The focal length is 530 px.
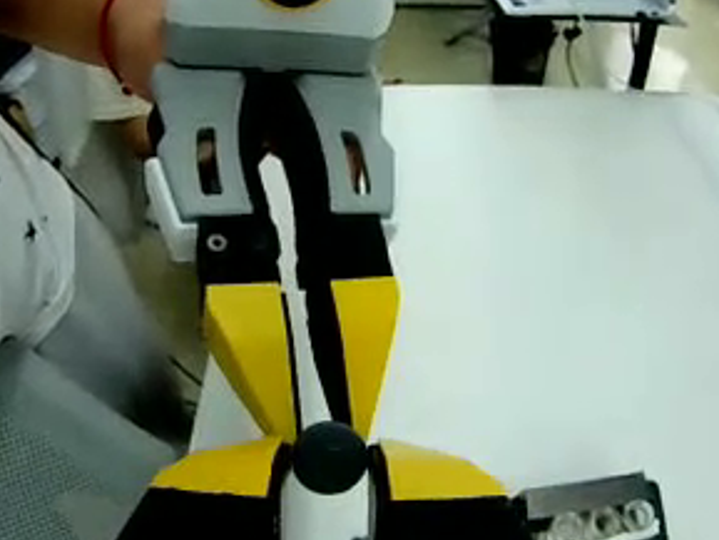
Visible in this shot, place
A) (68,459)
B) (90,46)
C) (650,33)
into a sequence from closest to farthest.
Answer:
1. (90,46)
2. (68,459)
3. (650,33)

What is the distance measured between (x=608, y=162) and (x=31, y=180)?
540mm

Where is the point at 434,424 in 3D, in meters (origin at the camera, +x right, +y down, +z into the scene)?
(0.052, 0.107, 0.354)

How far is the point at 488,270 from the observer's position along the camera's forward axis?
17.42 inches

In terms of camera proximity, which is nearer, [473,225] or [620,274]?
[620,274]

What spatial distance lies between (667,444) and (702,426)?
0.121 feet

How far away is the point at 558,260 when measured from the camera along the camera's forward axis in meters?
0.445

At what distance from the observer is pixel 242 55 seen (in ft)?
0.543

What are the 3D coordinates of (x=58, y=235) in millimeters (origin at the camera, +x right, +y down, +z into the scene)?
(-173, -15, 270)

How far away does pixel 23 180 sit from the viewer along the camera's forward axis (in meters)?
0.239

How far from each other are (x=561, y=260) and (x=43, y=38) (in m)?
0.433

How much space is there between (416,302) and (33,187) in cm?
29.1

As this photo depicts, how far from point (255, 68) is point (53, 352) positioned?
8.55 inches

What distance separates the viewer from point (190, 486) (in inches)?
3.36

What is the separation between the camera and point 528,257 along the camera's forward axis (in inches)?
17.68

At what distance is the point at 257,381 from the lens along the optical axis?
0.426 ft

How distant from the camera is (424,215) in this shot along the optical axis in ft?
1.595

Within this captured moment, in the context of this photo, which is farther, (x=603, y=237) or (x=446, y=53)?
(x=446, y=53)

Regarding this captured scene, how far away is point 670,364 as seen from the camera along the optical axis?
0.368m

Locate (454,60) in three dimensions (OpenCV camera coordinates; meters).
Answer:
(0.458, -0.961, 2.308)

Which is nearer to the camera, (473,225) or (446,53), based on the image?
(473,225)

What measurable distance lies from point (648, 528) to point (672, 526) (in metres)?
0.067

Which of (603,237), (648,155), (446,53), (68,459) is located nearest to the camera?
(68,459)
